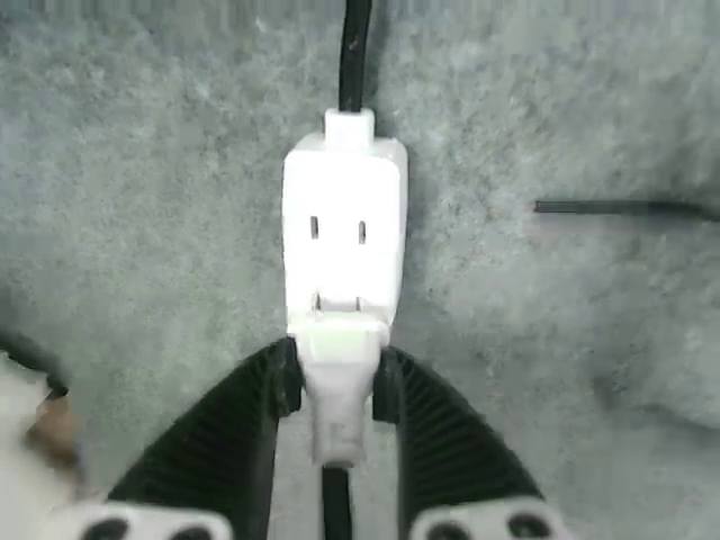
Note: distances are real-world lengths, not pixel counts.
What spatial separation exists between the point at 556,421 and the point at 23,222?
184 millimetres

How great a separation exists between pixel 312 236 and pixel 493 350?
0.072 m

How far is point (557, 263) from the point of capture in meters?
0.142

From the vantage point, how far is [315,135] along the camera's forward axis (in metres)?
0.130

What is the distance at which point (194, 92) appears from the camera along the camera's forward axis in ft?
0.425

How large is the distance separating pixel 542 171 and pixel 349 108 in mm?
51

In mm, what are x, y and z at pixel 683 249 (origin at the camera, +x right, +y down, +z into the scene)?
(85, -4, 133)

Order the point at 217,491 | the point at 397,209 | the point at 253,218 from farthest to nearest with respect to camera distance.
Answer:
1. the point at 253,218
2. the point at 397,209
3. the point at 217,491

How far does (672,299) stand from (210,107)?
0.440 feet

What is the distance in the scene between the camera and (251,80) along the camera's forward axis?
0.126 m

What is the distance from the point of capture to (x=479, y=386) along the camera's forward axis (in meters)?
0.167

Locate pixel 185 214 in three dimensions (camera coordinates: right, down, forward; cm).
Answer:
(-5.0, -1.5, 14.8)

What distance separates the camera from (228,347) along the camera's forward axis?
0.568 feet

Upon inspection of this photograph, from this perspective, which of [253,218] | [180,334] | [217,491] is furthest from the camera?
[180,334]

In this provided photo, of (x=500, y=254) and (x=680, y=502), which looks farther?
(x=680, y=502)

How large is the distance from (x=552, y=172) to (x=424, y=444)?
76mm

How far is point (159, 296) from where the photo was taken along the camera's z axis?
0.548 ft

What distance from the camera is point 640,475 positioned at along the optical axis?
17.6cm

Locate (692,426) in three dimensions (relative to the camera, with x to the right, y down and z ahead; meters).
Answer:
(0.107, 0.051, 0.162)

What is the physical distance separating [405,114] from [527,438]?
11.7 cm

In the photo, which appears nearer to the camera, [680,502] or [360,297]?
[360,297]

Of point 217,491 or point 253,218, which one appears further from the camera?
point 253,218

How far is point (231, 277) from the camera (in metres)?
0.157
